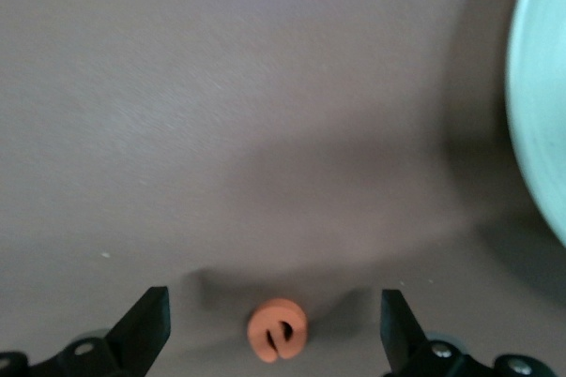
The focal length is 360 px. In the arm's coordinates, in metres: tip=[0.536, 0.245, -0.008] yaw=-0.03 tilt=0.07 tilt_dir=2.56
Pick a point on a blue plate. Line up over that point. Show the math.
Blue plate: pixel (554, 66)
Spot straight below the gripper: (278, 297)
Error right in the picture: about 0.110 m
Error up in the picture: about 0.099 m
Picture right, in the arm's axes = (cos(yaw), sin(yaw)) = (cos(-0.03), sin(-0.03)) = (1.000, -0.030)
Picture up, in the arm's axes = (-sin(yaw), cos(yaw)) = (0.030, 1.000)
Move = error right * picture right + error up * picture up = 0.110 * (1.000, -0.030) + 0.099 * (0.030, 1.000) = (0.113, 0.096) m
New position = tip + move = (0.536, 0.245) + (0.113, 0.096) = (0.649, 0.341) m
Distance to move = sqrt(0.113^2 + 0.096^2) = 0.148 m
Lined up before the move (within 0.02 m)? 0.148 >= 0.02, so no
